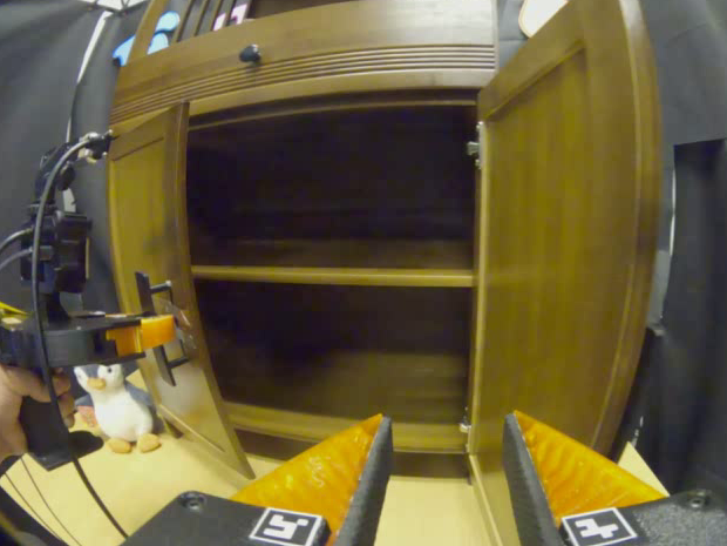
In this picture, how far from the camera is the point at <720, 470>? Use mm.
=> That's 416 mm.
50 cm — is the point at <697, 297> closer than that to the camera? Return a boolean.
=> false
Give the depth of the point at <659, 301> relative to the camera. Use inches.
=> Maybe 33.7 in.
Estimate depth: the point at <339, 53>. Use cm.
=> Roughly 35.7 cm.
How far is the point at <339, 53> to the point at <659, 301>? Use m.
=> Best guess: 1.097 m.
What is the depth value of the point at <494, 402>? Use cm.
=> Approximately 33.1 cm.
